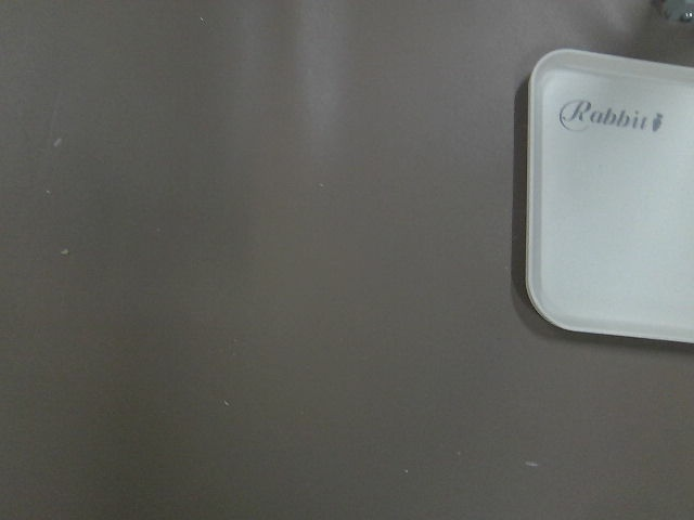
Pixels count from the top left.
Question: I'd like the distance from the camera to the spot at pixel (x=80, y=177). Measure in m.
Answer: ~0.356 m

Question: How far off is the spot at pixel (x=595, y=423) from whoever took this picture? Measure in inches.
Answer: ~14.0 in

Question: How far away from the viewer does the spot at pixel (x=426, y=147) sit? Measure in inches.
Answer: ~15.1 in

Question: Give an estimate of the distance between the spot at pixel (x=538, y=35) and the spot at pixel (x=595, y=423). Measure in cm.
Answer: ~30.7 cm

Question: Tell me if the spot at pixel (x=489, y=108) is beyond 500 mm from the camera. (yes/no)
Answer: No

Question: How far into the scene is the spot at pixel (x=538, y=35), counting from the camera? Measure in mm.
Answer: ~414 mm

